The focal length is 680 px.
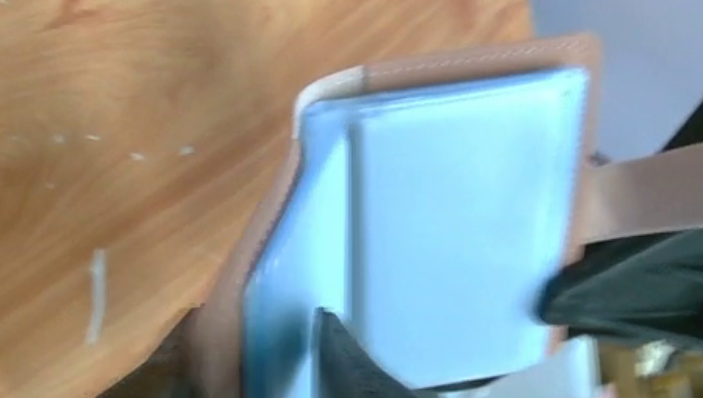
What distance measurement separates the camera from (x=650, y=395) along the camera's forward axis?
13.864ft

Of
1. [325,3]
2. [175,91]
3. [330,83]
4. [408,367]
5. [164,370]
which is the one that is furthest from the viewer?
[325,3]

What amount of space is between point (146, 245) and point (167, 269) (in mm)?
15

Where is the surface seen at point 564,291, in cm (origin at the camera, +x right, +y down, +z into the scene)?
(5.9, 2.6, 19.7)

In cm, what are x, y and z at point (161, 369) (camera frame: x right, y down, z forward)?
(-3.0, 2.7, 10.1)

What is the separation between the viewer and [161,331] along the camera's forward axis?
10.10 inches

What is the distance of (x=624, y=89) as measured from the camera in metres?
0.711

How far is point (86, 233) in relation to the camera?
0.743 feet

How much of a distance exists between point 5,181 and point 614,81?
2.092 feet

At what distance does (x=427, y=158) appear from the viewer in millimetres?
169

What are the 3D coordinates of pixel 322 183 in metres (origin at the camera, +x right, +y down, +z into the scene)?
(-0.007, -0.003, 0.155)

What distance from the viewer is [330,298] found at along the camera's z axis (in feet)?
0.544

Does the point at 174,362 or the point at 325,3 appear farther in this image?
the point at 325,3

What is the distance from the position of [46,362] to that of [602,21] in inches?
24.62

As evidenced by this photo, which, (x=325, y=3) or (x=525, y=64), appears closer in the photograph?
(x=525, y=64)

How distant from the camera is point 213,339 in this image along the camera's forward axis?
114mm

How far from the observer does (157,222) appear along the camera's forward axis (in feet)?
0.838

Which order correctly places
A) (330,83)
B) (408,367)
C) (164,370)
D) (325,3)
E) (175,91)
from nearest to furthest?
(164,370) < (330,83) < (408,367) < (175,91) < (325,3)

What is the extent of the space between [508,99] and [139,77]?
0.144 m

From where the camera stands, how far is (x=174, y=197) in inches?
10.38

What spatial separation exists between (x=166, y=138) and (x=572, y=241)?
0.501 ft

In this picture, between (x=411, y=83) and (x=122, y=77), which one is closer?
(x=411, y=83)

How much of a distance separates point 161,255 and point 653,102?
0.590 m
